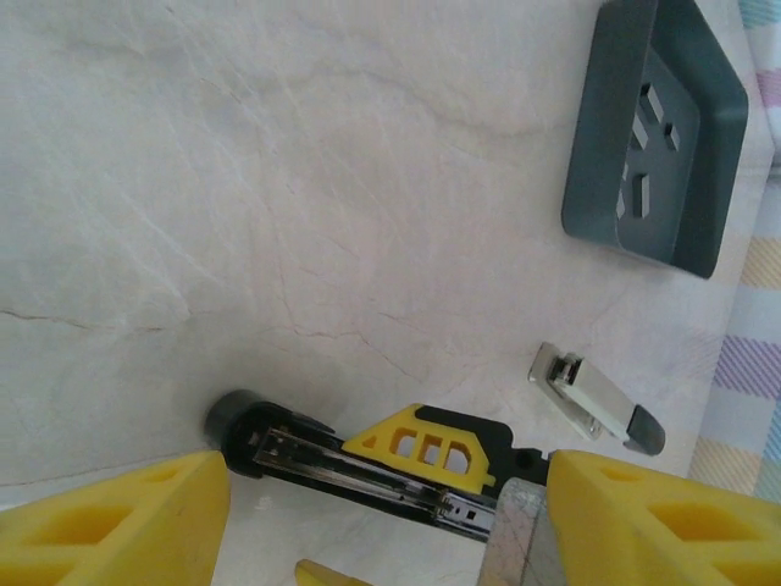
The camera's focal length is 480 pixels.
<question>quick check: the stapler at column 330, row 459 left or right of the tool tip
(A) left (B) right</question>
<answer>(A)</answer>
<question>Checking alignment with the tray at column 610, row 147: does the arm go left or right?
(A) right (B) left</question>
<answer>(A)</answer>
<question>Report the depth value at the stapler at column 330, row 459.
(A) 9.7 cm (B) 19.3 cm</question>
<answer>(B)</answer>
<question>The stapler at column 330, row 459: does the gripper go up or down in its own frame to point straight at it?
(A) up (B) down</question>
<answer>(B)</answer>
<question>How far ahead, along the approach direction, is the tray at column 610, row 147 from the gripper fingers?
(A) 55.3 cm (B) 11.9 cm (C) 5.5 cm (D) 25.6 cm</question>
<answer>(D)</answer>
